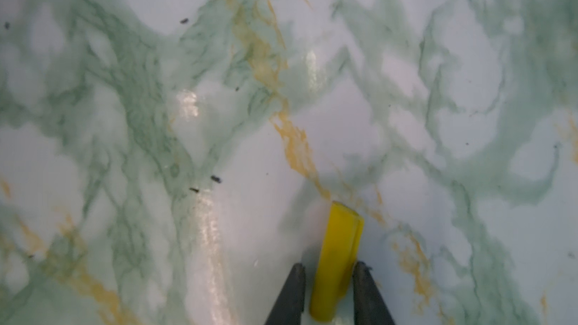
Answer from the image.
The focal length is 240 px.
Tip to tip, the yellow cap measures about 4 cm.
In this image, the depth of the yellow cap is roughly 9 cm.
